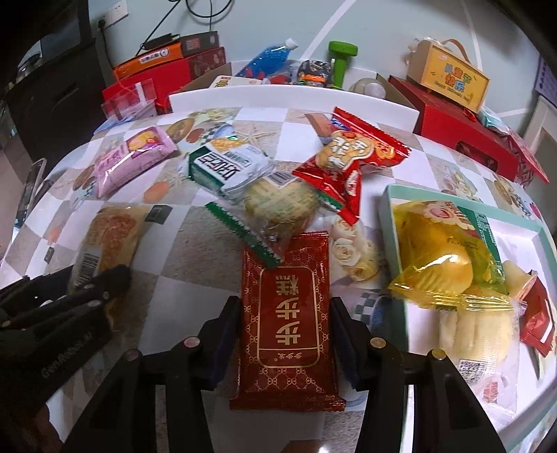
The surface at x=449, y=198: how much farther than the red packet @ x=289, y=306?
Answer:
Close to 27 mm.
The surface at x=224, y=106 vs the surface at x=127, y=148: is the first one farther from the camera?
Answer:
Yep
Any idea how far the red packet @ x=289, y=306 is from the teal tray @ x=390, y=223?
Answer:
Roughly 85 mm in a straight line.
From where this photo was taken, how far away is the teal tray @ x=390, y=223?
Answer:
The depth is 130 mm.
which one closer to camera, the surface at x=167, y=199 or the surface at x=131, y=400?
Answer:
The surface at x=131, y=400.
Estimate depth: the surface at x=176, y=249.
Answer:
Close to 146 mm.
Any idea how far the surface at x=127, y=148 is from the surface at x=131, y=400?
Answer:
roughly 229 mm
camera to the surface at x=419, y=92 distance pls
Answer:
That's 303 mm.
